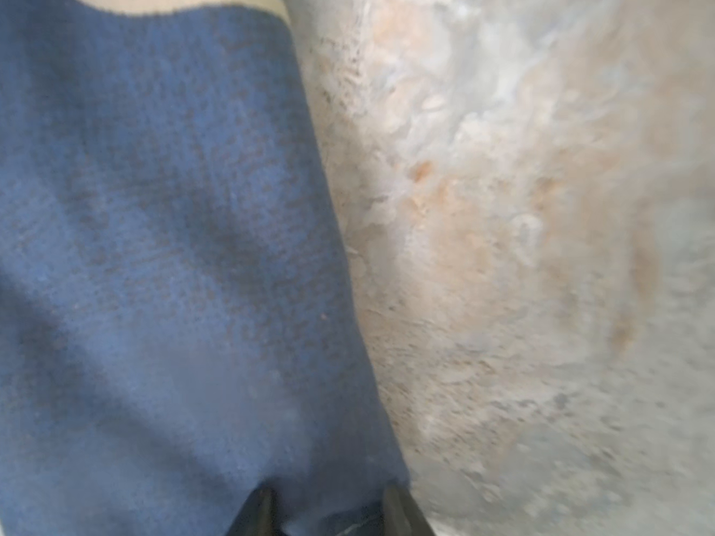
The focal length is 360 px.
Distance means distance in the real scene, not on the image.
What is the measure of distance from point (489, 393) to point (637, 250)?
4.3cm

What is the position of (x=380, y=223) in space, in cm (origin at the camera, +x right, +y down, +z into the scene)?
(0.5, -1.0, 9.3)

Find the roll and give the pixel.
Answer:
(135, 234)

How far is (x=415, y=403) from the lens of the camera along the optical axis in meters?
0.097

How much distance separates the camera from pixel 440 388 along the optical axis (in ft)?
0.311

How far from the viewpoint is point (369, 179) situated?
0.092 m

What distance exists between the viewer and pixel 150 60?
0.077 m

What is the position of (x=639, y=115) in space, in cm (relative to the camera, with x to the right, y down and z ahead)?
(5.5, -2.8, 7.8)

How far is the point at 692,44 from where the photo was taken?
0.074m

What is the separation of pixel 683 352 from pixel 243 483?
108mm

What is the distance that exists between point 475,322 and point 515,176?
0.107 ft

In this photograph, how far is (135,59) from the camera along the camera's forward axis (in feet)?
0.252

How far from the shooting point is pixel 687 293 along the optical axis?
79 millimetres

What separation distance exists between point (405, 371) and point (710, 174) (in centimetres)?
7.2

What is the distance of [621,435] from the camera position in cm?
8.6
